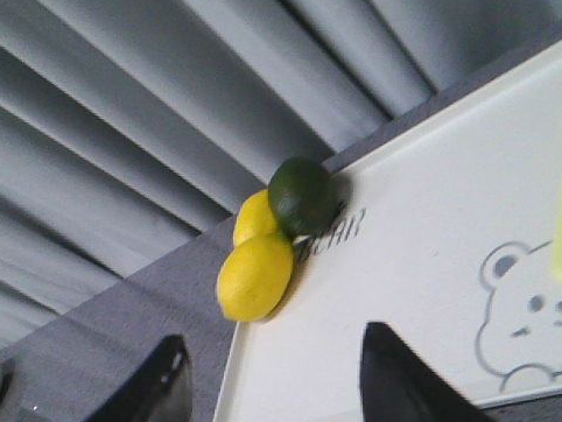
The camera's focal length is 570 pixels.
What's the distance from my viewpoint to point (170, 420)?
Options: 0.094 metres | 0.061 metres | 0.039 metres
0.094 metres
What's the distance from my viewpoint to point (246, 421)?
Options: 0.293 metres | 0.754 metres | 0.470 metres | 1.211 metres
0.470 metres
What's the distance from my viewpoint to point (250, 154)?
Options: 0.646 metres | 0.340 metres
0.646 metres
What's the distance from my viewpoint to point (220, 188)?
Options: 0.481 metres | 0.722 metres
0.722 metres
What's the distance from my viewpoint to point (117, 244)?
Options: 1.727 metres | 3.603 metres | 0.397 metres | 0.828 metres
0.828 metres
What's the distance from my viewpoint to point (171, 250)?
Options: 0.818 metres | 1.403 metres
0.818 metres
